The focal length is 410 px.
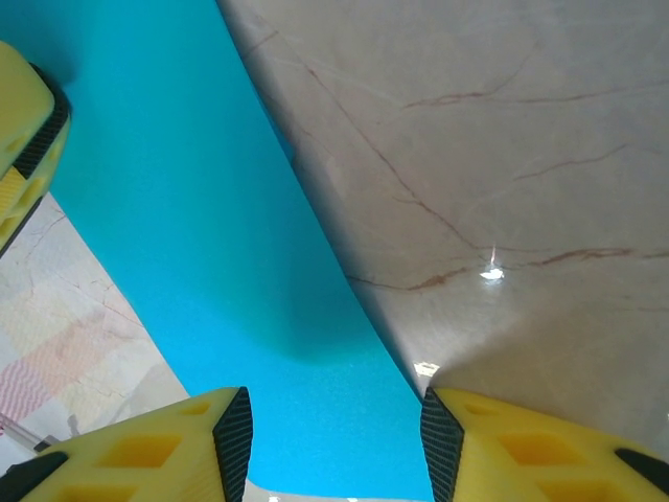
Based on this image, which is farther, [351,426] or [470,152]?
[351,426]

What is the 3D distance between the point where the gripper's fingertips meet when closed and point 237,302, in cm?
3.7

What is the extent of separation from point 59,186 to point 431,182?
0.390 ft

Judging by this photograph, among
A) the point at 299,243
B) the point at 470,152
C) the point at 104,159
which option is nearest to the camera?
the point at 470,152

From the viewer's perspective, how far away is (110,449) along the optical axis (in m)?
0.064

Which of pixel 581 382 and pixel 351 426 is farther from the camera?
pixel 351 426

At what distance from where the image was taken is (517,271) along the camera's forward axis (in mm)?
65

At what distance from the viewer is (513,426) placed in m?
0.069

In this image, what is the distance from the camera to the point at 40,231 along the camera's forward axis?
15.4 cm

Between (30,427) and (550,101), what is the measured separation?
1.874ft

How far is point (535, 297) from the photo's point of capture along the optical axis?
66 millimetres

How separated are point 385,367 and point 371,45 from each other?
2.58 inches

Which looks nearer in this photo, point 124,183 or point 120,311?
point 124,183

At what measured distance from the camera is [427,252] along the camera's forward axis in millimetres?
72

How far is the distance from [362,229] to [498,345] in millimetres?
33

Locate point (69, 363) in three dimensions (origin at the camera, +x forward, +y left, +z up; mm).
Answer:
(230, 147, -63)

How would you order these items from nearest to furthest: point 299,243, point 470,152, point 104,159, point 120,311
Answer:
point 470,152, point 299,243, point 104,159, point 120,311

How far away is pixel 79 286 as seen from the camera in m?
0.162

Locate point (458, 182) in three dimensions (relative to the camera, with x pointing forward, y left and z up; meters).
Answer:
(0.063, -0.020, 0.011)

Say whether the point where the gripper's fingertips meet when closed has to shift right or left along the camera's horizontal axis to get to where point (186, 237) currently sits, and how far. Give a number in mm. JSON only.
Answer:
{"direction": "left", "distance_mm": 39}

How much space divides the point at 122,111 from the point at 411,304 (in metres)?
0.077

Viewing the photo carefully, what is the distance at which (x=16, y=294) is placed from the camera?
0.700 ft

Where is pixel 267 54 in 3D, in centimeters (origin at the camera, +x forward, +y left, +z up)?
(6.8, 1.0, 3.3)

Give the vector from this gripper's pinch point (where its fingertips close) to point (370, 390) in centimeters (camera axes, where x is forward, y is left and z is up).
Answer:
(0.7, -0.8, 0.2)

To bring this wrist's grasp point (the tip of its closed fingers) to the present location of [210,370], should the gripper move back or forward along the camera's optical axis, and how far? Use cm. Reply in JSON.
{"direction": "forward", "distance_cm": 4.2}

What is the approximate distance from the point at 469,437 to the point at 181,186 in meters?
0.079

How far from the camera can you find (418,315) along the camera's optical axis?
80mm
